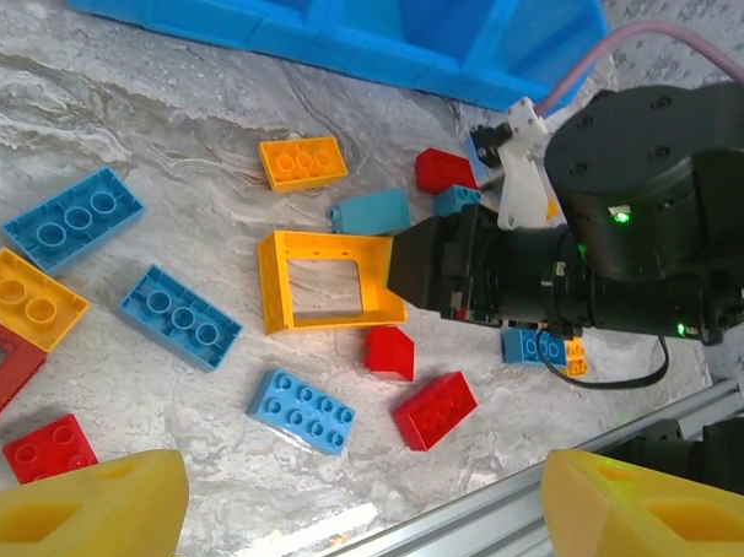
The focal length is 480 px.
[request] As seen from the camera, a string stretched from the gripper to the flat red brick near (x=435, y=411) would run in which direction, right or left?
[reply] Right.
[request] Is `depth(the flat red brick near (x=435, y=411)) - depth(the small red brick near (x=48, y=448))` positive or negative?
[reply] Positive.
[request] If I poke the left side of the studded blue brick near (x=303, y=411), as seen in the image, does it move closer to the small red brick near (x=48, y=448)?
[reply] No.
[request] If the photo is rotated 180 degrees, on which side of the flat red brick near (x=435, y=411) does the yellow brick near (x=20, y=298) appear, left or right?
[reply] Right.
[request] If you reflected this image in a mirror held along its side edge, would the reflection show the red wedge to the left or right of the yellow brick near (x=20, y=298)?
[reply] Left.
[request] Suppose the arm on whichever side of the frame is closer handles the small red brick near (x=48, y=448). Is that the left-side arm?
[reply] Yes.
